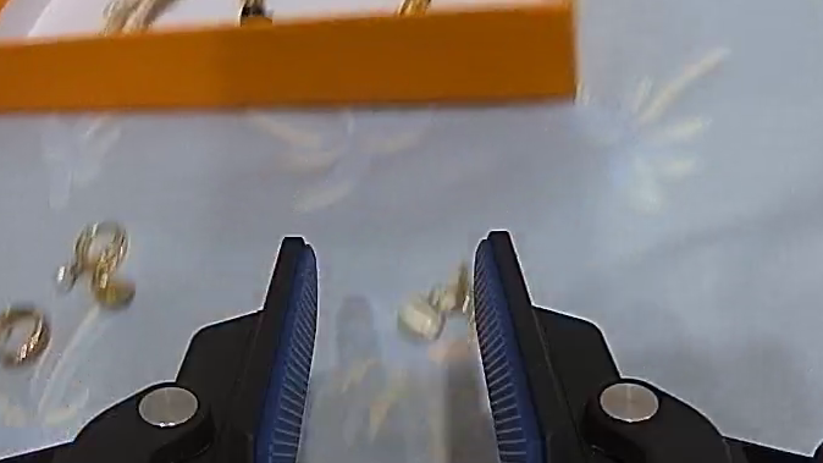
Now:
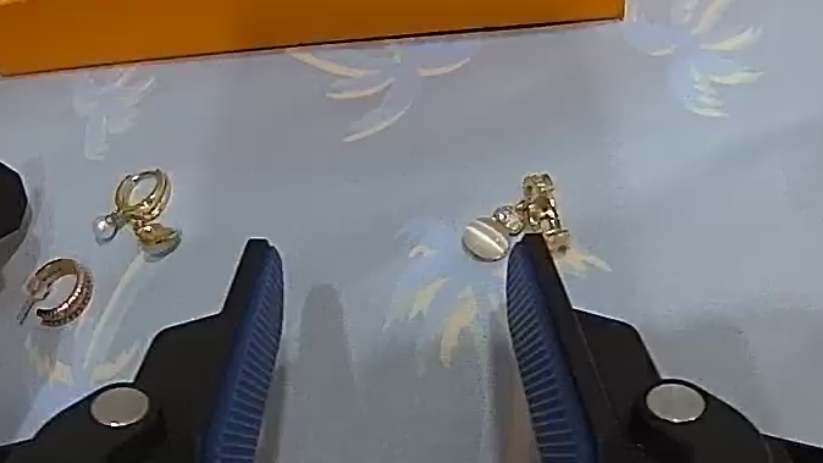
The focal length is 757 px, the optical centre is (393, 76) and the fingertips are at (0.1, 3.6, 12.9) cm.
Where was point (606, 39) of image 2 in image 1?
[555, 123]
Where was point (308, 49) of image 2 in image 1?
[267, 112]
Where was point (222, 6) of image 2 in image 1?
[189, 63]
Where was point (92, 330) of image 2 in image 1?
[47, 378]
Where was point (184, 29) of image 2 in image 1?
[152, 83]
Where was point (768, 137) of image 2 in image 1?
[708, 232]
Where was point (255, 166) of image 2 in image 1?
[210, 227]
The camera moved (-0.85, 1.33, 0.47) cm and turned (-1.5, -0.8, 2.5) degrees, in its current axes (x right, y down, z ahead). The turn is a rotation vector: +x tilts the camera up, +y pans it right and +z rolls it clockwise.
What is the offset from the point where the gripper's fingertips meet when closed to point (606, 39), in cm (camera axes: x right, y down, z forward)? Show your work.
Same point in image 1: (555, 123)
Lens distortion: small
Without the rotation = (555, 123) rotated by (1.5, 0.8, -2.5) degrees = (567, 96)
Disparity in y = 96 − 39 = 57 px
Pixels from centre = 96 − 76 = 20 px
Depth = (focal length × move down − pixels from centre × move ahead) / disparity = (757 × 1.33 − 20 × 0.47) / 57 = (1006.81 − 9.4) / 57 = 997.41 / 57 = 17.5 cm
Right of the camera ≈ 5.1 cm
Down from the camera ≈ -0.9 cm
From the fingertips = (right, down, depth) − fingertips = (5.1, -0.9, 17.5) − (0.1, 3.6, 12.9) = (5.0, -4.5, 4.6) cm
Would the fingertips close on that exact spot? no
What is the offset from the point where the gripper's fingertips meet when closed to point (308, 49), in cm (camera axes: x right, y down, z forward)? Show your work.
Same point in image 1: (267, 112)
Lens distortion: small
Without the rotation = (267, 112) rotated by (1.5, 0.8, -2.5) degrees = (279, 97)
Disparity in y = 97 − 49 = 48 px
Pixels from centre = 97 − 76 = 21 px
Depth = (focal length × move down − pixels from centre × move ahead) / disparity = (757 × 1.33 − 21 × 0.47) / 48 = (1006.81 − 9.87) / 48 = 996.94 / 48 = 20.8 cm
Right of the camera = (x − centre x) × depth / focal length = (308 − 393) × 20.8 / 757 = -2.3 cm
Down from the camera = (y − centre y) × depth / focal length = (49 − 76) × 20.8 / 757 = -0.7 cm
From the fingertips = (right, down, depth) − fingertips = (-2.3, -0.7, 20.8) − (0.1, 3.6, 12.9) = (-2.4, -4.3, 7.9) cm
Would the fingertips close on that exact spot? no
